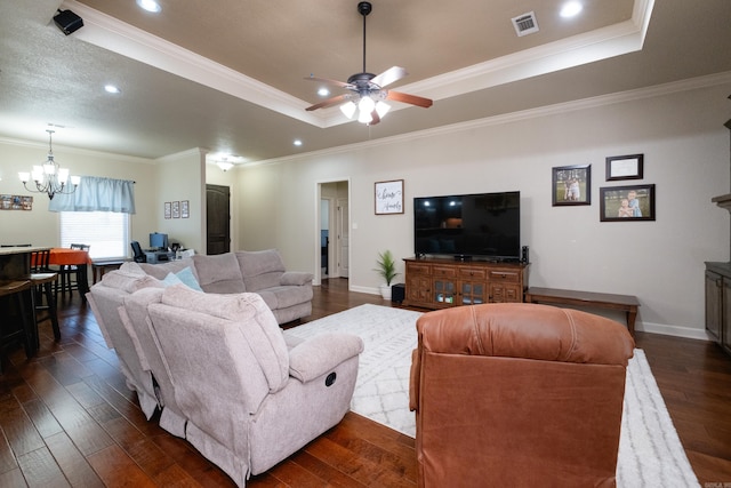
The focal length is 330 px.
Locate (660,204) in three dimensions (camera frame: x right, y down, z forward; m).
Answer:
(3.37, -0.46, 3.77)

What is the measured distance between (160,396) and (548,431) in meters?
2.18

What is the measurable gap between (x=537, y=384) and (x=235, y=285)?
152 inches

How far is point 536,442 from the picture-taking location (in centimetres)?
115

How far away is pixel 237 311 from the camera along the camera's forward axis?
1476 millimetres

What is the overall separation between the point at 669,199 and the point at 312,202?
5.61 m

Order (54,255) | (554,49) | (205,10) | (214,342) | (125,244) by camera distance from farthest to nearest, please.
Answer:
1. (125,244)
2. (54,255)
3. (554,49)
4. (205,10)
5. (214,342)

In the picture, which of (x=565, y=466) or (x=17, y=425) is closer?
(x=565, y=466)

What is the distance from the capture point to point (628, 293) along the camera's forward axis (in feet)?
12.9

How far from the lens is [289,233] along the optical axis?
291 inches

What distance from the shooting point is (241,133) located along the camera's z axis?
545 centimetres

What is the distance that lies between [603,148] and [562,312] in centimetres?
397

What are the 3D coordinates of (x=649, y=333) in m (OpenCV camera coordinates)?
(3.30, 1.03, 3.83)

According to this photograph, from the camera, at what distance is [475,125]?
4.91 m

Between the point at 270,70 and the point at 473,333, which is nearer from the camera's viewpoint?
the point at 473,333

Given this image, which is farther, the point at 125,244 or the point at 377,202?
the point at 125,244

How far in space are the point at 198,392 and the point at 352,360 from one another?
2.83ft

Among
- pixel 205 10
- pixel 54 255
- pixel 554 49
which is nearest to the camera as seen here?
pixel 205 10

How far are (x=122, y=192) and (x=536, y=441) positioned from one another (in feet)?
28.3

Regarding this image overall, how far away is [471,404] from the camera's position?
1.15 meters

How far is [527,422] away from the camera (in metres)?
1.14

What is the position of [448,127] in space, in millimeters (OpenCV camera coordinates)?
(1293, -1819, 5148)

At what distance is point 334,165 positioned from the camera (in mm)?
6625
